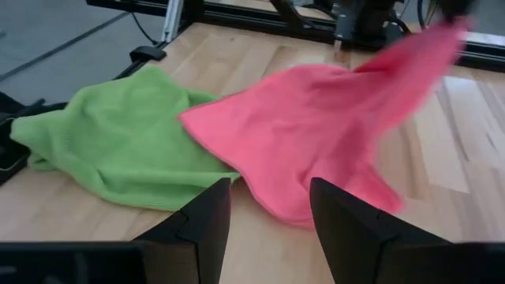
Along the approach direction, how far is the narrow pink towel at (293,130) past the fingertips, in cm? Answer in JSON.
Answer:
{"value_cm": 20.1}
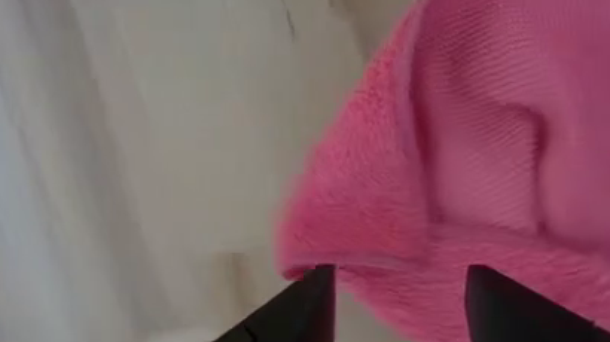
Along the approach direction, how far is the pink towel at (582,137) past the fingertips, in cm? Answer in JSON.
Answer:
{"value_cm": 4.2}
